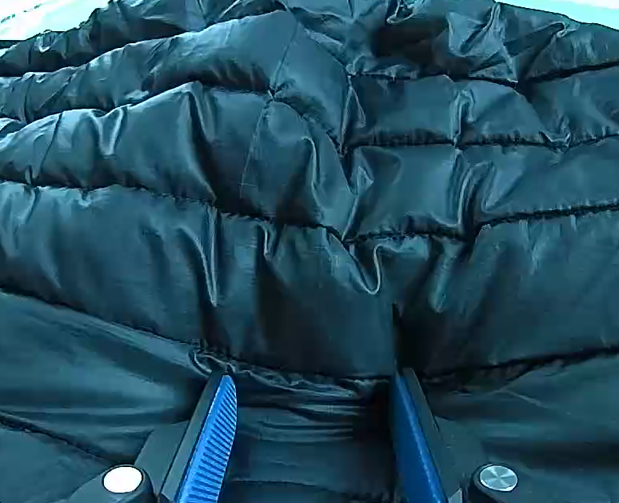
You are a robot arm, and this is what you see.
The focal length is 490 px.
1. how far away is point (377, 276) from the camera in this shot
The camera is separated from point (377, 276) by 118 millimetres.
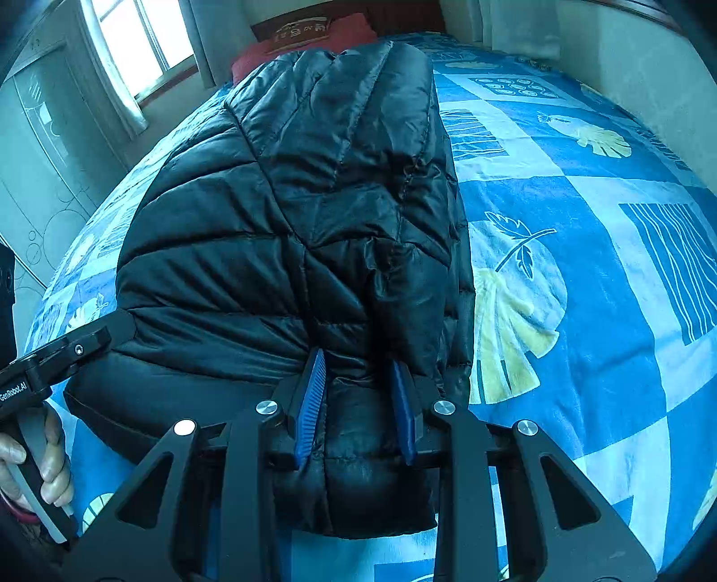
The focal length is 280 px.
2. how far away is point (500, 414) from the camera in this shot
The camera is separated from point (500, 414) by 118 millimetres.
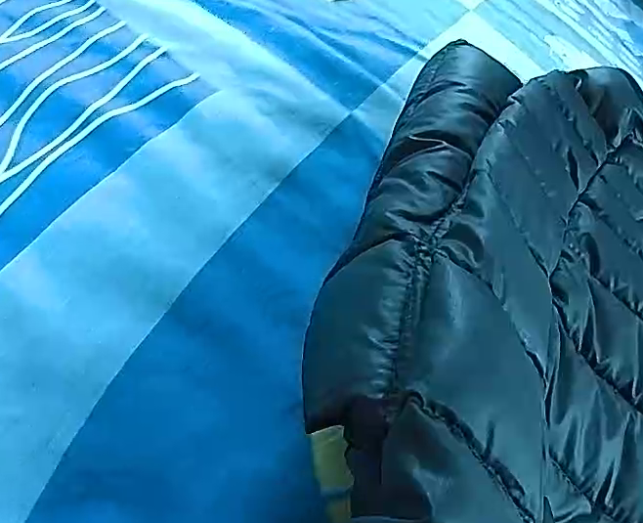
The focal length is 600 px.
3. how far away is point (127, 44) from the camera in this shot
The camera is separated from point (127, 44) by 226 millimetres.
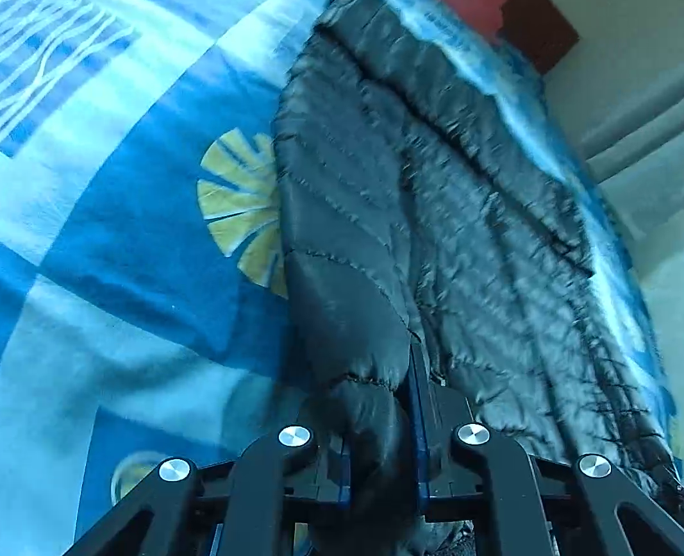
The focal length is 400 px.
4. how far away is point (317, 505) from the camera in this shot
The camera is separated from point (317, 505) by 69 millimetres.
